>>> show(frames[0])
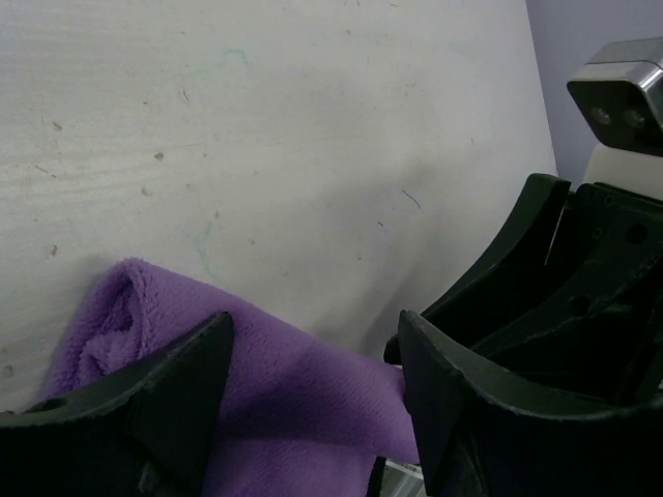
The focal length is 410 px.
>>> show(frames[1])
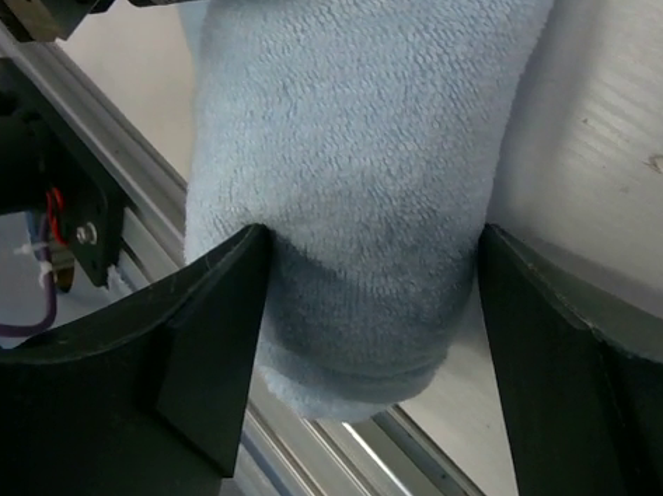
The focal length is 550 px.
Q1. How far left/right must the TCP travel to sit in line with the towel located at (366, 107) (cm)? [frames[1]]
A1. 0.1 centimeters to the left

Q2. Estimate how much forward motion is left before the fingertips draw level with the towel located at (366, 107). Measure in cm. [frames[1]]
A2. 0.7 centimeters

